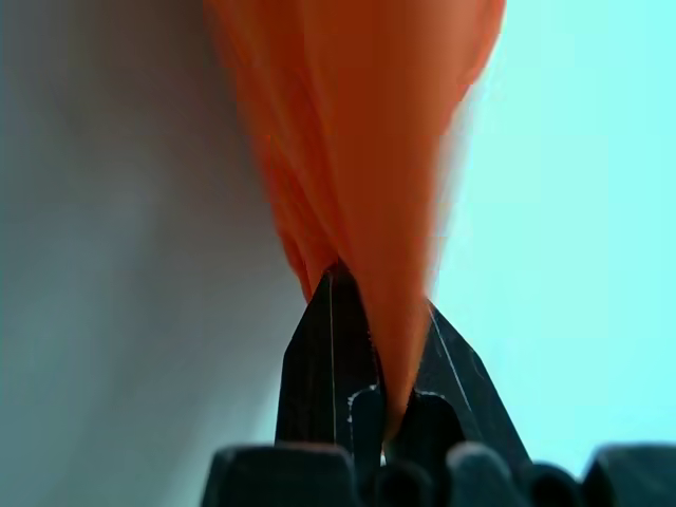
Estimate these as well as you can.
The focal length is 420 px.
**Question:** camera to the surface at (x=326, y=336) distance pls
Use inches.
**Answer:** The camera is 2.6 inches from the surface at (x=326, y=336).

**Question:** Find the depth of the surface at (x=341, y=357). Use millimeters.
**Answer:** The camera is 63 millimeters from the surface at (x=341, y=357).

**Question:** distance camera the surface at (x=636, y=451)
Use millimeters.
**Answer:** The surface at (x=636, y=451) sits about 48 millimeters away.

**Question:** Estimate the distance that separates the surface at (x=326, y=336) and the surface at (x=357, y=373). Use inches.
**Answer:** 0.3 inches or so.

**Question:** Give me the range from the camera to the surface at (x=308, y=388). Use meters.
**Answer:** 0.059 meters or so.

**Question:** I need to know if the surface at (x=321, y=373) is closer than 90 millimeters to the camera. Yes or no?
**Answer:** Yes

